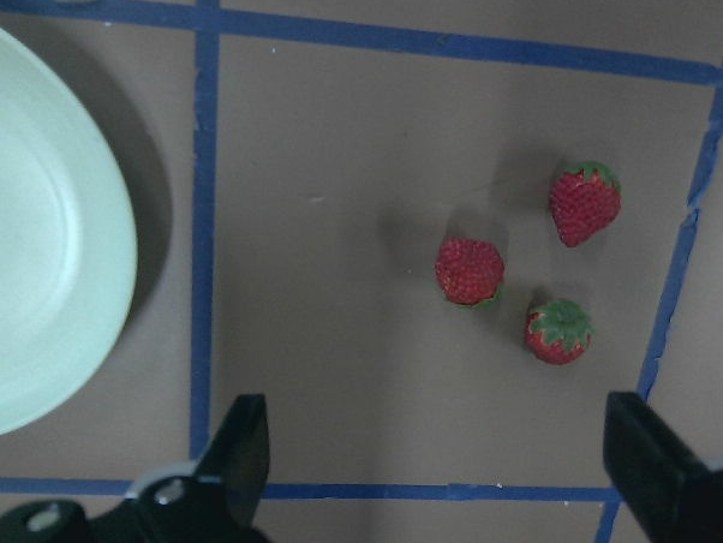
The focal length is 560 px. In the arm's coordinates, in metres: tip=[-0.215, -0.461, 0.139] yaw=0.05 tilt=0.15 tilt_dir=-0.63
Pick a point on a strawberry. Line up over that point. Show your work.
Strawberry: pixel (585, 198)
Spot straight below the gripper: (394, 278)
Gap right in the picture ≈ 0.082 m
Gap up in the picture ≈ 0.041 m
Picture right, in the arm's axes = (cos(yaw), sin(yaw)) = (cos(0.05), sin(0.05)) = (0.999, 0.050)
Picture up, in the arm's axes = (-sin(yaw), cos(yaw)) = (-0.050, 0.999)
Move = gap right × picture right + gap up × picture up = 0.082 × (0.999, 0.050) + 0.041 × (-0.050, 0.999) = (0.080, 0.045) m
New position = tip + move = (-0.215, -0.461) + (0.080, 0.045) = (-0.135, -0.416) m
Length of the move = √(0.080² + 0.045²) = 0.092 m
Lined up before the move (within 0.02 m)? 0.092 ≥ 0.02, so no
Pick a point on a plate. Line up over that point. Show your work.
Plate: pixel (67, 232)
Spot straight below the gripper: (394, 278)
Gap right in the picture ≈ -0.144 m
Gap up in the picture ≈ 0.032 m
Picture right, in the arm's axes = (cos(yaw), sin(yaw)) = (cos(0.05), sin(0.05)) = (0.999, 0.050)
Picture up, in the arm's axes = (-sin(yaw), cos(yaw)) = (-0.050, 0.999)
Move = gap right × picture right + gap up × picture up = -0.144 × (0.999, 0.050) + 0.032 × (-0.050, 0.999) = (-0.145, 0.025) m
New position = tip + move = (-0.215, -0.461) + (-0.145, 0.025) = (-0.360, -0.436) m
Length of the move = √((-0.145)² + 0.025²) = 0.147 m
Lined up before the move (within 0.02 m)? 0.147 ≥ 0.02, so no
